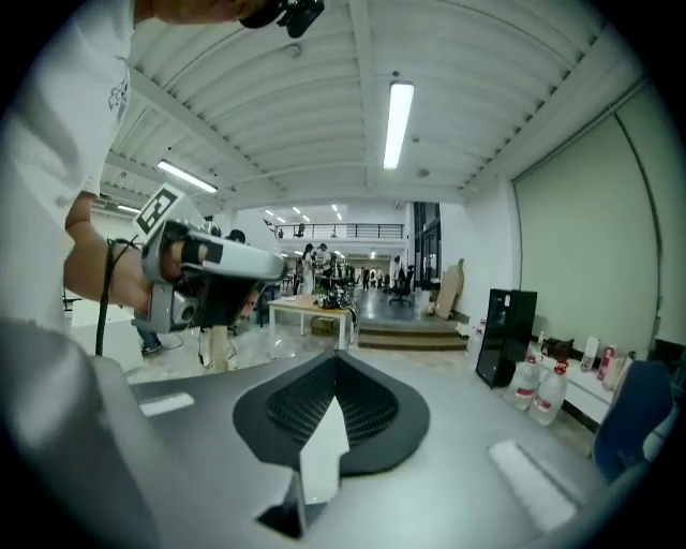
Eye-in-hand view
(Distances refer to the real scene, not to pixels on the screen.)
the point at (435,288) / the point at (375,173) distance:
3.55 m
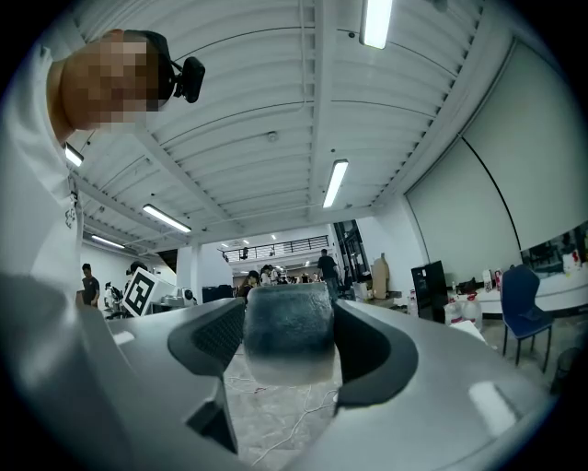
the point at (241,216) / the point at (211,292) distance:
2.97 m
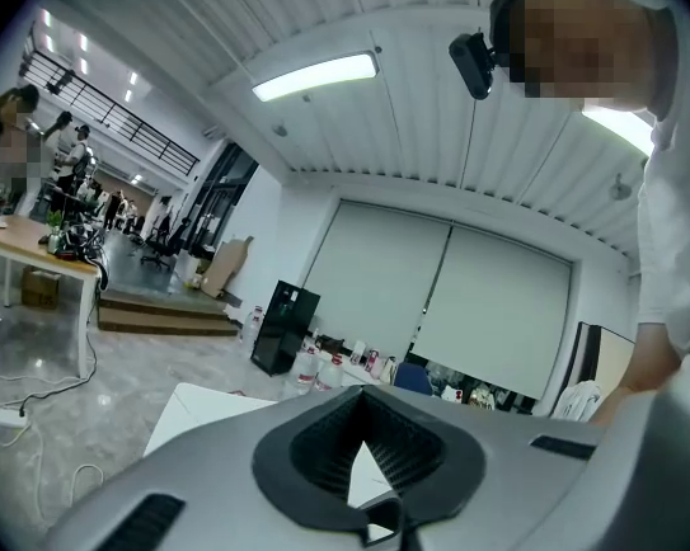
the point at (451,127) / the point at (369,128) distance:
0.91 m
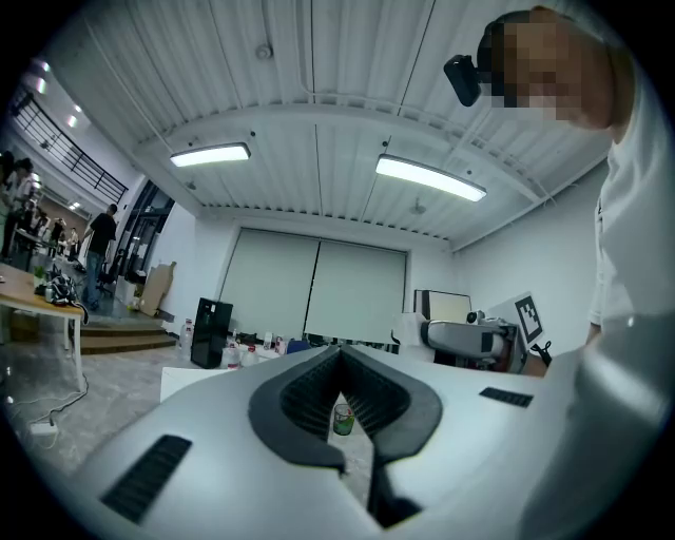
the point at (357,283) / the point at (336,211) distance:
1.41 m
